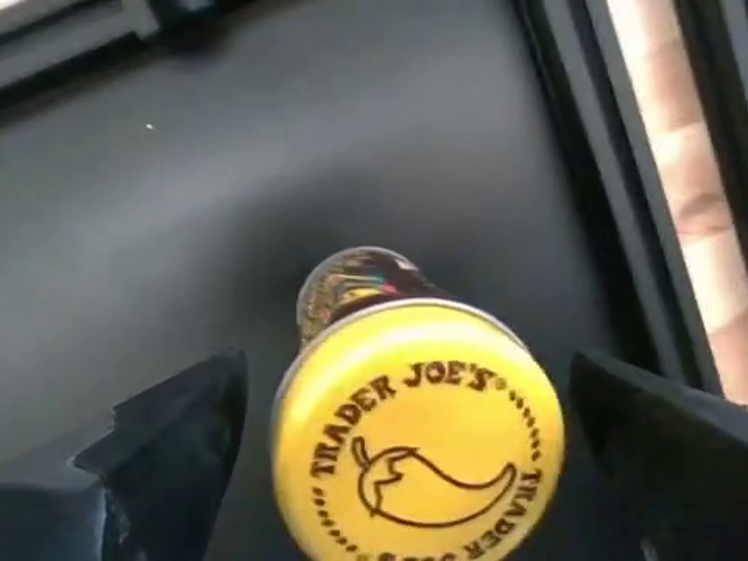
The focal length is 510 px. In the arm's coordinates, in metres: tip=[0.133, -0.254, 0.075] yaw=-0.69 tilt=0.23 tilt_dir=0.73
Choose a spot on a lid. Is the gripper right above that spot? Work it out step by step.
Lid: pixel (418, 443)
Where the gripper would land: (414, 369)
Error right in the image ≈ -0.003 m
Error up in the image ≈ -0.003 m
Image right, in the arm's axes = (cos(yaw), sin(yaw)) = (cos(-0.69), sin(-0.69)) = (0.771, -0.637)
Image up, in the arm's axes = (-sin(yaw), cos(yaw)) = (0.637, 0.771)
Move = error right · image right + error up · image up = -0.003 · (0.771, -0.637) + (-0.003) · (0.637, 0.771) = (-0.004, 0.000) m
Target = tip + move = (0.133, -0.254) + (-0.004, 0.000) = (0.129, -0.254) m
Length of the move = √((-0.004)² + 0.000²) = 0.004 m
Lined up (within 0.02 m)? 0.004 < 0.02, so yes
